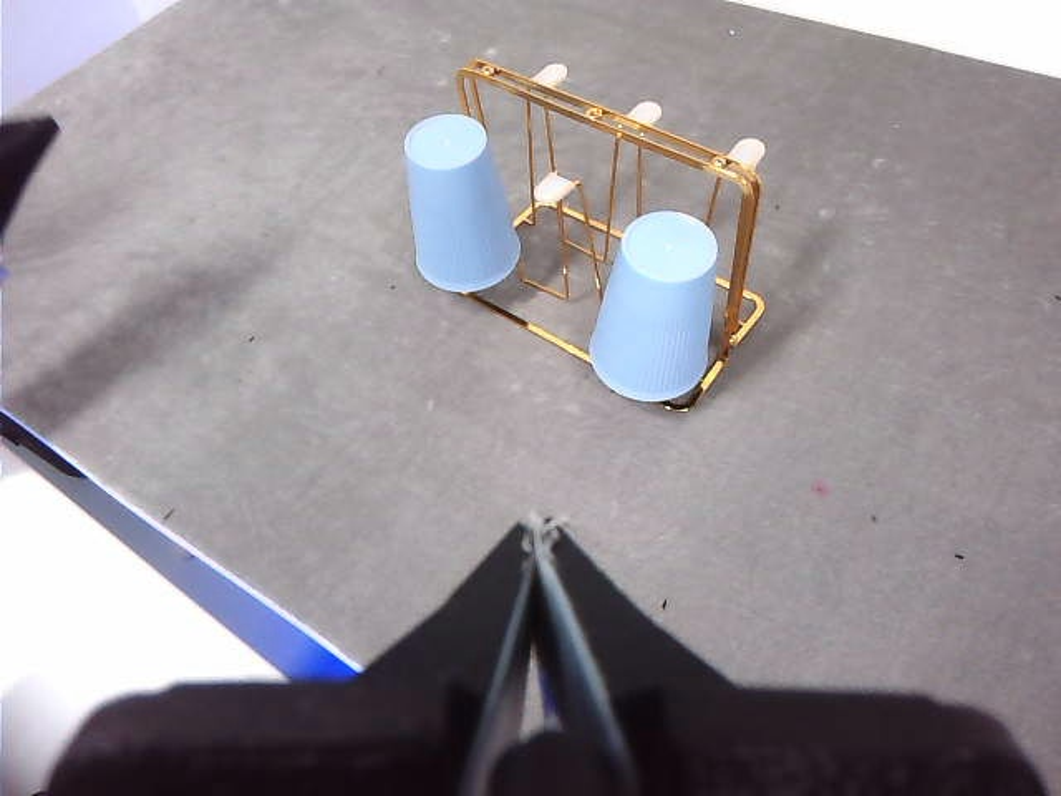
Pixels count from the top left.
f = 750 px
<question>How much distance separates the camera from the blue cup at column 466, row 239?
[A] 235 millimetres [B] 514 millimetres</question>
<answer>B</answer>
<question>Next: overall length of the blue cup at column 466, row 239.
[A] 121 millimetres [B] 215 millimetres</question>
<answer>A</answer>
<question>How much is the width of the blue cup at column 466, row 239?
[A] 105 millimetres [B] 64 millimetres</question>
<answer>B</answer>
